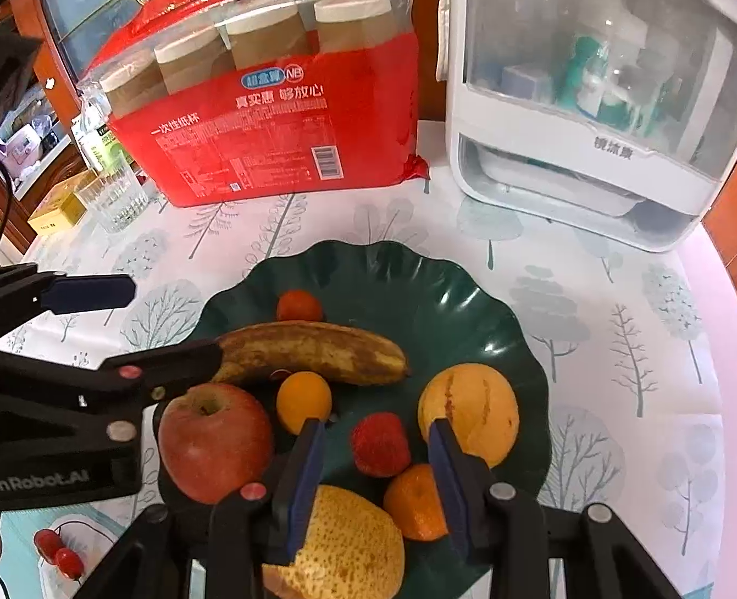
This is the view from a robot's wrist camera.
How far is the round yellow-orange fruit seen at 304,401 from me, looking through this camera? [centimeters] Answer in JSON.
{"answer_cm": 16.3}
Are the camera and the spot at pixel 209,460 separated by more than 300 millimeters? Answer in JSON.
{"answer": false}
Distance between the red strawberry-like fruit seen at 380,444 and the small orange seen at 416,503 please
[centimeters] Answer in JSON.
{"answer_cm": 3.4}
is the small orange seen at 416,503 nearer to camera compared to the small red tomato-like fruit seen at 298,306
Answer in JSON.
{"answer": true}
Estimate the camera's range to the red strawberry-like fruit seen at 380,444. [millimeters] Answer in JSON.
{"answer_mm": 148}
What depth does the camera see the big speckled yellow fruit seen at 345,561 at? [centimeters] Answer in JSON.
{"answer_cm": 9.3}
